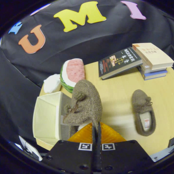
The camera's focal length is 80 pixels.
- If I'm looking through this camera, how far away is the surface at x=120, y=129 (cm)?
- 26.2cm
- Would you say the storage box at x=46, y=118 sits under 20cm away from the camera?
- no
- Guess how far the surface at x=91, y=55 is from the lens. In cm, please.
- 66.5cm
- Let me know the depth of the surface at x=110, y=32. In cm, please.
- 44.9cm
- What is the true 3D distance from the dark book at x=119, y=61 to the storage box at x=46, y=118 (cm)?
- 58.2cm
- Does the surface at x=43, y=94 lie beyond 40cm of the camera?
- yes
